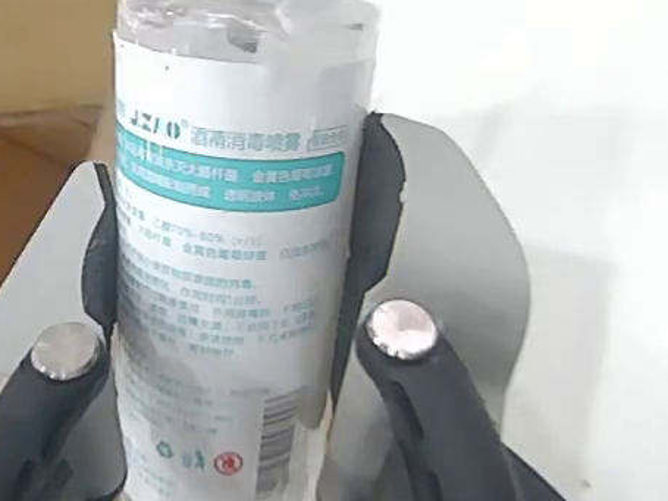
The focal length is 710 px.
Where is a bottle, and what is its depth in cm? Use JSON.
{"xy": [244, 59], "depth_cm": 8.5}
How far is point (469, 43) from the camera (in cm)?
44.7
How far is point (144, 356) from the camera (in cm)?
10.8
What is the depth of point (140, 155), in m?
0.10
